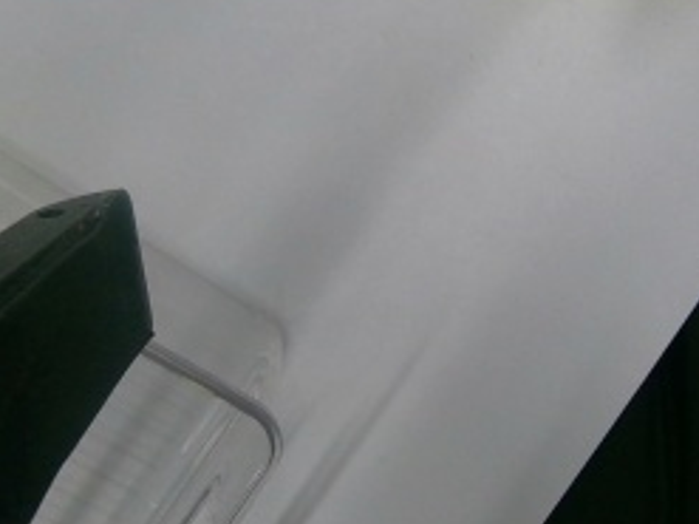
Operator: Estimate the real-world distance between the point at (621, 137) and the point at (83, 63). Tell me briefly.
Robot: Approximately 0.169 metres.
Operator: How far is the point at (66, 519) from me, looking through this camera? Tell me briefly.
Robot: The depth is 0.207 metres.
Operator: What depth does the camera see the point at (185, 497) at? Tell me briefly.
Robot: That's 0.209 metres.
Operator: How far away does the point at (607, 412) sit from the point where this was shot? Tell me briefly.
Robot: About 0.216 metres from the camera.
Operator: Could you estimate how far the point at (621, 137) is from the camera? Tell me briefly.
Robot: I'd say 0.199 metres.
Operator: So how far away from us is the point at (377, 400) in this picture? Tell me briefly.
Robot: About 0.208 metres from the camera.
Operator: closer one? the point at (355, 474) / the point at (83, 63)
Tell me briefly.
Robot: The point at (83, 63) is closer.
